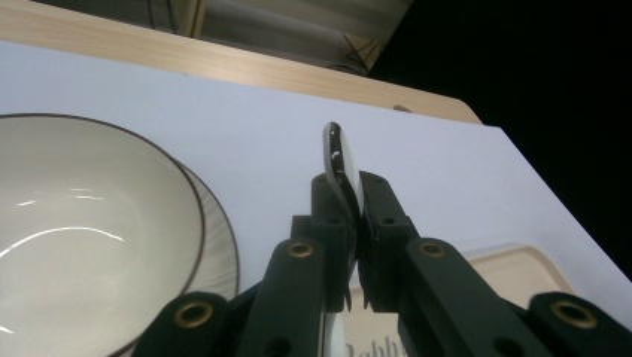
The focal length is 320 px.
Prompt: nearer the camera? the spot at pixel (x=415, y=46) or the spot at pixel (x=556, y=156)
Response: The spot at pixel (x=556, y=156).

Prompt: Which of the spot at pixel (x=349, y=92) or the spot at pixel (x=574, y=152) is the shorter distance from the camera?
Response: The spot at pixel (x=349, y=92).

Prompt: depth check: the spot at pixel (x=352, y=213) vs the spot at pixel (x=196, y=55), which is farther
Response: The spot at pixel (x=196, y=55).

